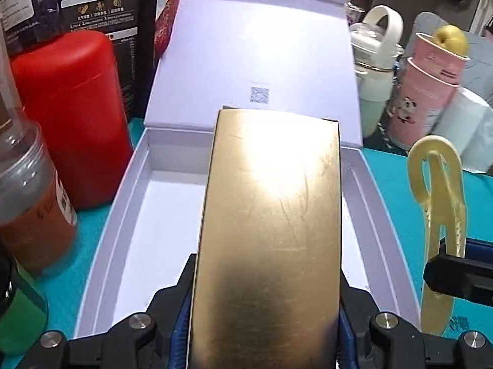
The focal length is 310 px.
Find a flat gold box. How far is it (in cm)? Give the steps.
Pixel: (268, 259)
Edges: (196, 257), (340, 266)
Span in the image = √((340 − 196)² + (266 − 257)²) = 144 px
Real span ≈ 4.3 cm
Depth = focal length × real span ÷ span in the image = 310 × 4.3 ÷ 144 = 9.3 cm
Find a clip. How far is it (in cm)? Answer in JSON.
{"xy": [440, 224], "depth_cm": 11.6}
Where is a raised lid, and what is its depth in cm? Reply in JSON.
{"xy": [261, 45], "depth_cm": 32.3}
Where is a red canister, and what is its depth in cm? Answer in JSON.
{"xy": [71, 125], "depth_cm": 20.9}
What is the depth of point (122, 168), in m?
0.273
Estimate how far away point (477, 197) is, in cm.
36.4
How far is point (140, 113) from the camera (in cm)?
37.3
